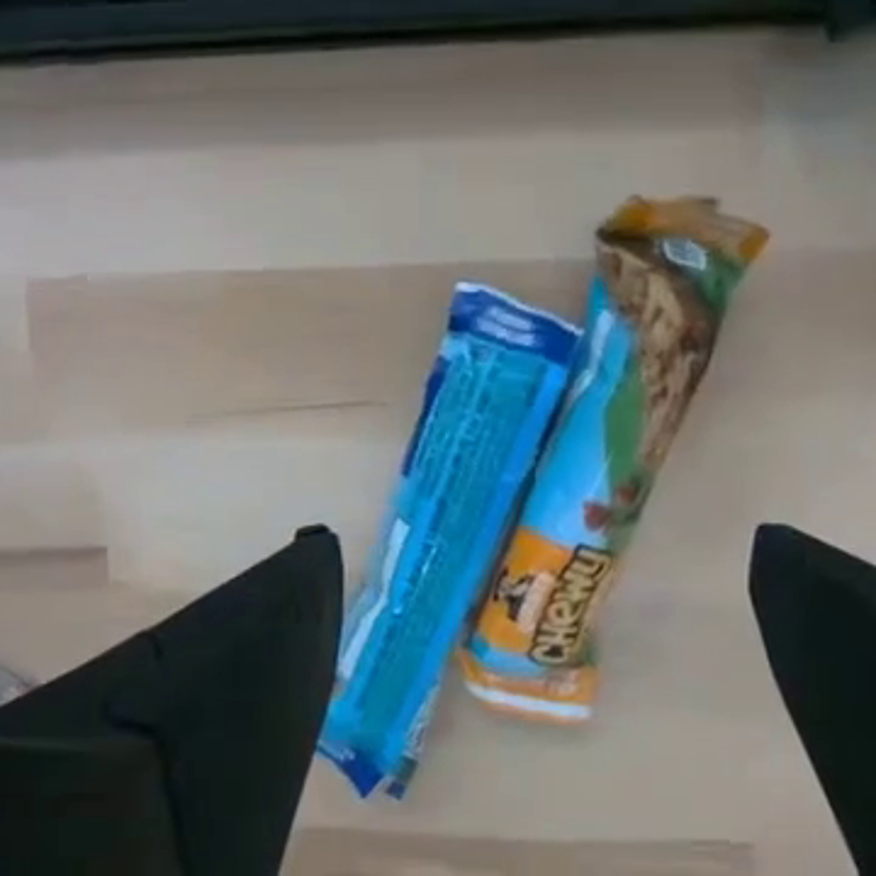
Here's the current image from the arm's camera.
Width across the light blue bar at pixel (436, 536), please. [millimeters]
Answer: 27 mm
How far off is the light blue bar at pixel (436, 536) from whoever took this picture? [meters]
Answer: 0.191 m
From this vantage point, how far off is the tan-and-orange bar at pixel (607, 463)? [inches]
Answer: 7.1 in
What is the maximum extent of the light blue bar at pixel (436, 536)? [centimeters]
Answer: 13.6 cm
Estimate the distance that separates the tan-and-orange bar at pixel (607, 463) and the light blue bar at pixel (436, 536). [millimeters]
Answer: 45 mm
